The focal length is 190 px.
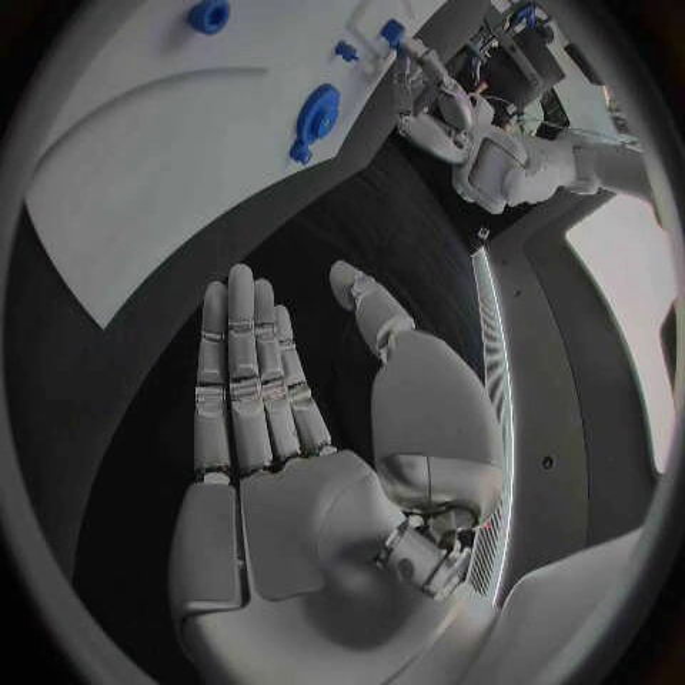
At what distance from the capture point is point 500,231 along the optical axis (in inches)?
80.01

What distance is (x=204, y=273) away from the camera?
0.20m

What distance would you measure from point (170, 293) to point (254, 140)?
14.7 centimetres

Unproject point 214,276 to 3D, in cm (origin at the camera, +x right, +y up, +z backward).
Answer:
(-17.2, 7.5, -23.4)

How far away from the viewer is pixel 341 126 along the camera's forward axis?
227 millimetres

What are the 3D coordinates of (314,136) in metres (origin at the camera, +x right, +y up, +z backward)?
(-0.024, 0.180, -0.164)

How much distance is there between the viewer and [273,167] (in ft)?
0.57

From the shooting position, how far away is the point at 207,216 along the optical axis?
0.446 feet

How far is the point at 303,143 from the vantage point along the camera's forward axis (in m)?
0.17

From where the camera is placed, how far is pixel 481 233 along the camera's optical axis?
221.4cm

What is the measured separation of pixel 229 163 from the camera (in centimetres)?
11.5

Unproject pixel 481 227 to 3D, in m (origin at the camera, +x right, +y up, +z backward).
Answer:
(2.111, 1.345, -2.166)

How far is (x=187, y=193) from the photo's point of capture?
9.8cm

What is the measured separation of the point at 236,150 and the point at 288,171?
113 millimetres

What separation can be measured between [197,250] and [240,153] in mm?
94
